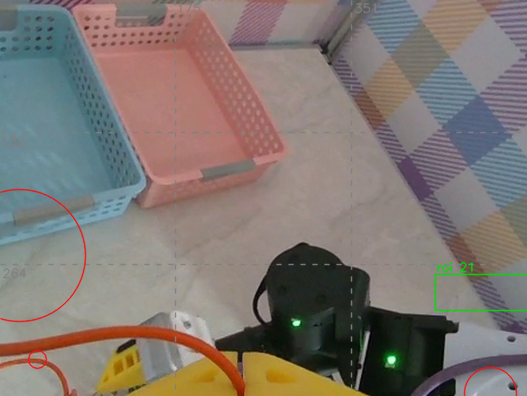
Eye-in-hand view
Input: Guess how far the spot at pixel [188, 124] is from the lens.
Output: Close to 68.7 cm.
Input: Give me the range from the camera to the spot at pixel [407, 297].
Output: I'd say 70.4 cm.
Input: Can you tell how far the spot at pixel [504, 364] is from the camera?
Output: Looks like 31.4 cm.
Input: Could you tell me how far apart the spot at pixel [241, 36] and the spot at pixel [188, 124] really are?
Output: My estimate is 26.5 cm.
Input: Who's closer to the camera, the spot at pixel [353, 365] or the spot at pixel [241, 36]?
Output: The nearer one is the spot at pixel [353, 365].
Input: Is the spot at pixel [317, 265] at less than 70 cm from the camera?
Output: yes
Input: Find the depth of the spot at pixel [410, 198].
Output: 82.8 cm, roughly.
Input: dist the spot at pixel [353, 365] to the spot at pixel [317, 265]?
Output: It comes to 7.9 cm.
